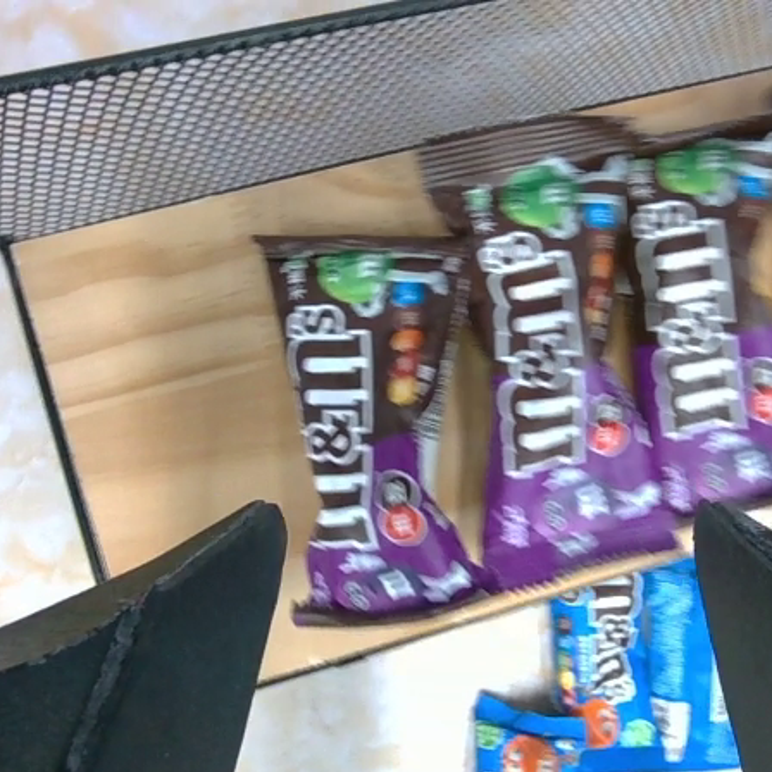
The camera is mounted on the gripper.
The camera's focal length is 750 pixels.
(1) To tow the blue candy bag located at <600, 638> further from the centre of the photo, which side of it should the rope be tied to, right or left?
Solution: Right
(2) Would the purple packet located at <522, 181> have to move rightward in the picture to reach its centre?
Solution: No
